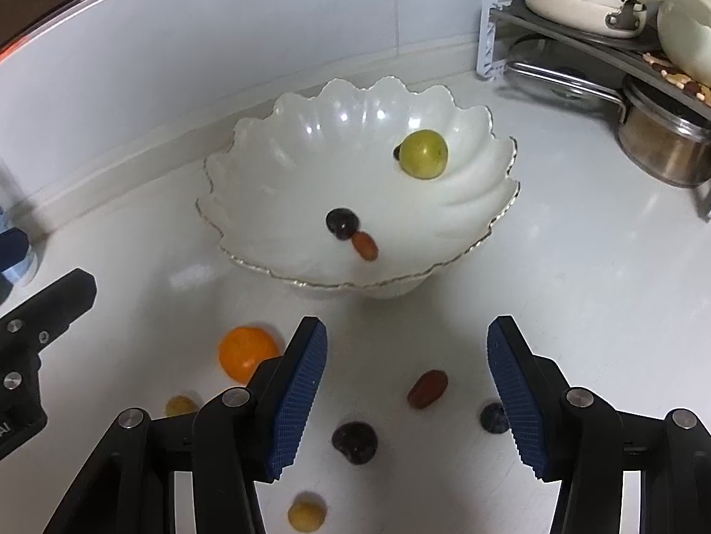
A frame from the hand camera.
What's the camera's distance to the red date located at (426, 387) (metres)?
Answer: Depth: 0.234m.
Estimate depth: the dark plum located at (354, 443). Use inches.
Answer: Around 7.9in.
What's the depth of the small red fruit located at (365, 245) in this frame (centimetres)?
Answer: Estimated at 31.0cm.
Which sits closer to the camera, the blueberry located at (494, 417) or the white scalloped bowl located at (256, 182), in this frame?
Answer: The blueberry, it seems.
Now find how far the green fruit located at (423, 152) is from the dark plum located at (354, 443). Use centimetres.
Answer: That's roughly 25.9cm.
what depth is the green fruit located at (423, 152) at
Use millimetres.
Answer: Roughly 356mm.
